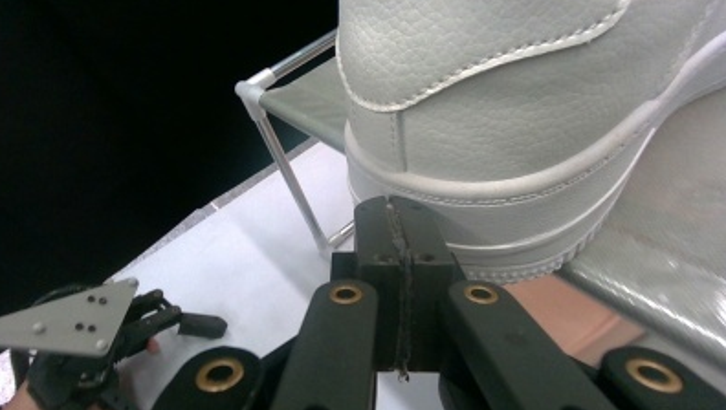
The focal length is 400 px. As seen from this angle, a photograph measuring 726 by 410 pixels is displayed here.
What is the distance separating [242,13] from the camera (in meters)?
1.137

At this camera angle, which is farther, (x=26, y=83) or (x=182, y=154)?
(x=182, y=154)

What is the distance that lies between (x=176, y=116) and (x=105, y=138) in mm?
195

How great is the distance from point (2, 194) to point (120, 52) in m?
0.445

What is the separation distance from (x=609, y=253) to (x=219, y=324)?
329 mm

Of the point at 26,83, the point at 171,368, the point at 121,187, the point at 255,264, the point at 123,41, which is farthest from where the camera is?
the point at 121,187

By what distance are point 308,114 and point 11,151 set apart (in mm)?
1051

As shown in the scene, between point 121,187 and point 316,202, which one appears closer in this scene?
point 316,202

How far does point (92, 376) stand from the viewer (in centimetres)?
27.4

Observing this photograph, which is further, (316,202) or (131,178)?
(131,178)

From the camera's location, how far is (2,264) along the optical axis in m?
0.987

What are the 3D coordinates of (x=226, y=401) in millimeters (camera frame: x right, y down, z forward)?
(-18, 26, 51)

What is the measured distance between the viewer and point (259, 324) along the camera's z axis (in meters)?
0.367

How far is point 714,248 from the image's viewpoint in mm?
117

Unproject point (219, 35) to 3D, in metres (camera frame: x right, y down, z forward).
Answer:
(-0.409, -0.481, 1.118)

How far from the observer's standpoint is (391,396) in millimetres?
293

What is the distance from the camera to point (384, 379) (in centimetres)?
30.3

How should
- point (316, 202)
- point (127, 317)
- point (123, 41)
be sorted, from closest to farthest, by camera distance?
1. point (127, 317)
2. point (316, 202)
3. point (123, 41)

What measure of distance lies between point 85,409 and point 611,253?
32.9 centimetres

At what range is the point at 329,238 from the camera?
40.9cm

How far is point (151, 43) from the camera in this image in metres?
1.016

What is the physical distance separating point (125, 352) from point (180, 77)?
38.41 inches

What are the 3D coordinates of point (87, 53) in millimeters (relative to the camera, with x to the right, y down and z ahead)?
(-664, -364, 937)
